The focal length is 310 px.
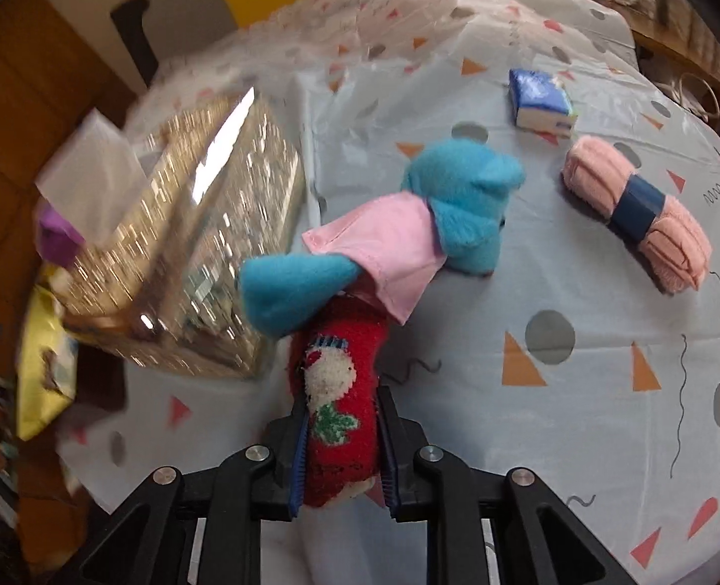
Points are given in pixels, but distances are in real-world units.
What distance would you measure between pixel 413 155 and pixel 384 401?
20.2 cm

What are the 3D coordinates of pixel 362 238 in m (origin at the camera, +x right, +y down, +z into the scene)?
(0.001, -0.019, 0.104)

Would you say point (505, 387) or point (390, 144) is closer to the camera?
point (505, 387)

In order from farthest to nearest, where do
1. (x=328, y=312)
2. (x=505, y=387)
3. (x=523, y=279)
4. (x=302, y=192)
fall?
(x=302, y=192) → (x=523, y=279) → (x=505, y=387) → (x=328, y=312)

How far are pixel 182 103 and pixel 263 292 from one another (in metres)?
0.571

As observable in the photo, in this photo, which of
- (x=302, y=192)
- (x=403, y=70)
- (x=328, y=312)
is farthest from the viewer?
(x=403, y=70)

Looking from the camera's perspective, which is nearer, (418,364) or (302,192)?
(418,364)

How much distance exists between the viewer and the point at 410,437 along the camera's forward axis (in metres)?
0.086

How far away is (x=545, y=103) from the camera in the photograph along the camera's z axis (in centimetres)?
19.0

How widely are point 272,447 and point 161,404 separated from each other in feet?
0.605

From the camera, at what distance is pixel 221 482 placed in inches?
2.34

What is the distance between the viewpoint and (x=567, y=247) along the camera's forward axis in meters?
0.169

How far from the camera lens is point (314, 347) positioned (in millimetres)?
105

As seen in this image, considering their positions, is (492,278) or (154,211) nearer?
(154,211)

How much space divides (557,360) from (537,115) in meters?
0.200

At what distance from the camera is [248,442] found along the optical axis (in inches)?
6.59

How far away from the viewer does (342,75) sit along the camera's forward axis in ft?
1.021

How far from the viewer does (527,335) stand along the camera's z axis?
0.509 ft

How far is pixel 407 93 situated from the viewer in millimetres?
260

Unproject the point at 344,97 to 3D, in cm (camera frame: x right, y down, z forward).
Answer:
(-1.4, -21.3, 28.6)

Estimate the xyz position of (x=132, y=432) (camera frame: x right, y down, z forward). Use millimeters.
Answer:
(-197, 119, 191)

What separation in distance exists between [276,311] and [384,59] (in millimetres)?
402

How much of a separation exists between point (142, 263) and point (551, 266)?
8.82 inches
